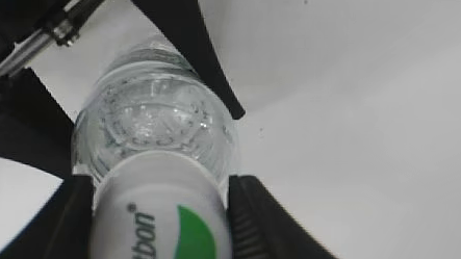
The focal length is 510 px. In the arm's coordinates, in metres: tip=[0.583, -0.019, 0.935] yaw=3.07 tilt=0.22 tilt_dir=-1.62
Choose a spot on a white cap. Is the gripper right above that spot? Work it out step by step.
White cap: at (160, 234)
Where the gripper would land: (161, 215)
Error right in the picture ≈ -0.001 m
Error up in the picture ≈ 0.004 m
Picture right, in the arm's axes = (cos(yaw), sin(yaw)) = (cos(3.07), sin(3.07)) = (-0.997, 0.072)
Picture up, in the arm's axes = (-sin(yaw), cos(yaw)) = (-0.072, -0.997)
Move = error right × picture right + error up × picture up = -0.001 × (-0.997, 0.072) + 0.004 × (-0.072, -0.997) = (0.001, -0.004) m
Target = tip + move = (0.583, -0.019) + (0.001, -0.004) = (0.584, -0.023) m
Length of the move = √(0.001² + (-0.004)²) = 0.004 m
Lined up (within 0.02 m)? 0.004 < 0.02, so yes
